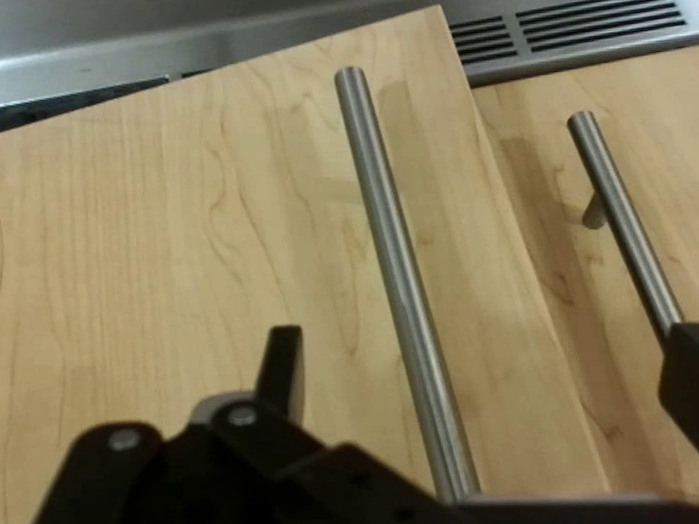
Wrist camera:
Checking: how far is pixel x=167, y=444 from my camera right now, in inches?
approx. 4.4 inches
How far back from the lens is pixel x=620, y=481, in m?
approx. 0.246 meters
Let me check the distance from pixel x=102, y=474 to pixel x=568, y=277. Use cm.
approx. 23.1 centimeters
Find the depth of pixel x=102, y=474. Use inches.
approx. 3.8 inches
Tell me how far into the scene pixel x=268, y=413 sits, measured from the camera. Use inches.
approx. 4.5 inches
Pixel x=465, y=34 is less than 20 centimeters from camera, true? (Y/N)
N
